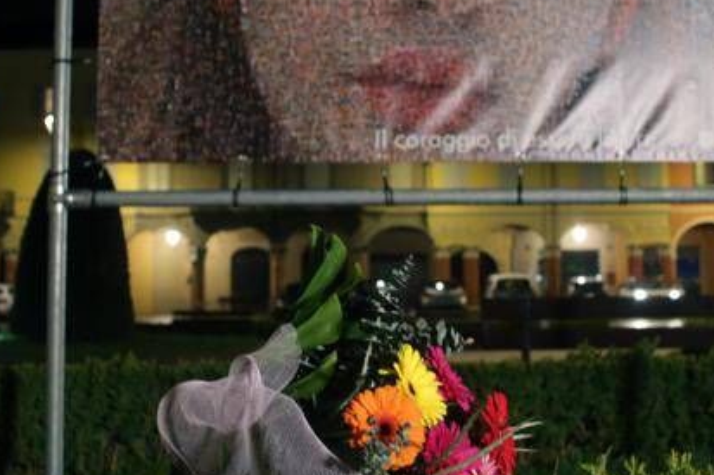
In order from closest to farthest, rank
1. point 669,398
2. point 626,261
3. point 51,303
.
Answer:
point 51,303, point 669,398, point 626,261

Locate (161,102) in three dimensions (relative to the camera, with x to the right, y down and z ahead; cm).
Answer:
(-88, -61, 507)

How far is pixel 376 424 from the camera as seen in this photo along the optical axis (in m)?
2.39

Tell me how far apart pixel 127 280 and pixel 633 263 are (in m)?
30.7

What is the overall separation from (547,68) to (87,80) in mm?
41138

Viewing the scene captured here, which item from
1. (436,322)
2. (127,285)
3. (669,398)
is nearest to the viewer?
(436,322)

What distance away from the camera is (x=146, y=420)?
299 inches

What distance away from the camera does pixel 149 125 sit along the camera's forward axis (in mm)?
5078

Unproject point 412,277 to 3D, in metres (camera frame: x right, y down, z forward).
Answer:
(0.15, 0.10, 3.00)

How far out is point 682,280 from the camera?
147ft

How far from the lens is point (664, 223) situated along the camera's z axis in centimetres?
4402

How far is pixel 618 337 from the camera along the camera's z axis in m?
19.4

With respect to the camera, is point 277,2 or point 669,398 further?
point 669,398

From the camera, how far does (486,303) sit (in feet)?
73.7

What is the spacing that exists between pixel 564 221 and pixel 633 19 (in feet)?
131

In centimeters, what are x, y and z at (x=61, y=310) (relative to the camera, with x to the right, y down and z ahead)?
(-128, 31, 494)

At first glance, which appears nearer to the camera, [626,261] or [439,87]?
[439,87]

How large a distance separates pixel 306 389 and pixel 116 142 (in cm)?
262

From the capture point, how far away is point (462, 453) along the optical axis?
243 cm

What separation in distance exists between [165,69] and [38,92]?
4353cm

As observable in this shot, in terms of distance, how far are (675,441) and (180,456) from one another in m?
6.08

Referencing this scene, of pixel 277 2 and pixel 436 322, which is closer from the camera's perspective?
pixel 436 322

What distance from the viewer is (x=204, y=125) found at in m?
5.07
